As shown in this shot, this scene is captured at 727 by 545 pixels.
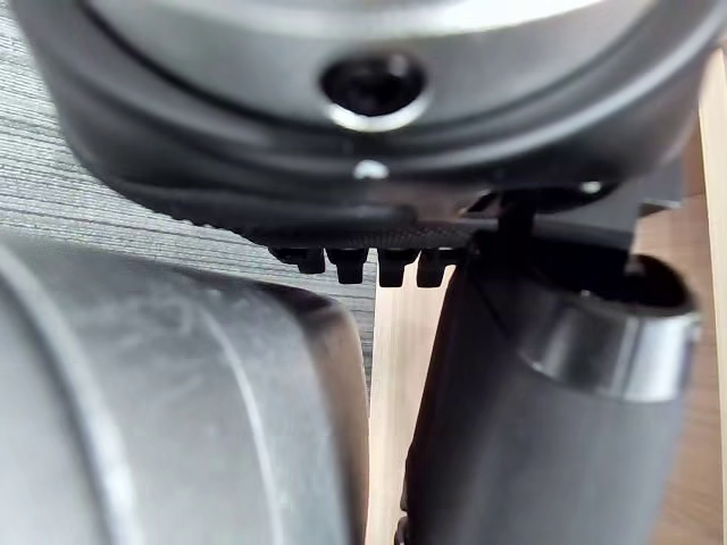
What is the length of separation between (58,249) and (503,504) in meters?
0.078

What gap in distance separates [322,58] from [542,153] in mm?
32

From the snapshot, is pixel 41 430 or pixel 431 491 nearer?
pixel 41 430

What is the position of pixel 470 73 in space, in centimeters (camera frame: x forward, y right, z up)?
(4.2, 1.1, 2.7)

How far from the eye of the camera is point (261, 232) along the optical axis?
71 mm

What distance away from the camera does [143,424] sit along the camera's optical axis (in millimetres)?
44

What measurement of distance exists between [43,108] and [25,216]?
124 mm

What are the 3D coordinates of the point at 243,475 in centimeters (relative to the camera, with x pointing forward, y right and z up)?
(5.1, -2.0, -2.7)

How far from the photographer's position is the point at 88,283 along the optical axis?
0.048m

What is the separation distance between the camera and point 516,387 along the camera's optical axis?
0.161 ft

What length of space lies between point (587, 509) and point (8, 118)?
56.4cm

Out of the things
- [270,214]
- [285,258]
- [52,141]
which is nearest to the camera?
[270,214]

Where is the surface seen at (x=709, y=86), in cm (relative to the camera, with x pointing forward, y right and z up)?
(24.1, 24.1, 15.0)

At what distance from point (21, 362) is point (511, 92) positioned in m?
0.068

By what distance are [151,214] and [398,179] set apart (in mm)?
471

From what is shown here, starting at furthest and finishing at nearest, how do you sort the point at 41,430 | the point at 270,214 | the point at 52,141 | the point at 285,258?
the point at 52,141, the point at 285,258, the point at 270,214, the point at 41,430

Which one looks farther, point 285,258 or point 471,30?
point 285,258

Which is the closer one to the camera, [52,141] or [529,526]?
[529,526]

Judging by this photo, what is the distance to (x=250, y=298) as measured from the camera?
0.209 ft

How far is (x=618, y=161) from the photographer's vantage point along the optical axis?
5.1 cm

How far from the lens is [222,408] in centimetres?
5.2

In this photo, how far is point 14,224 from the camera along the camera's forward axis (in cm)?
34.8

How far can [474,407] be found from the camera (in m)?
0.055
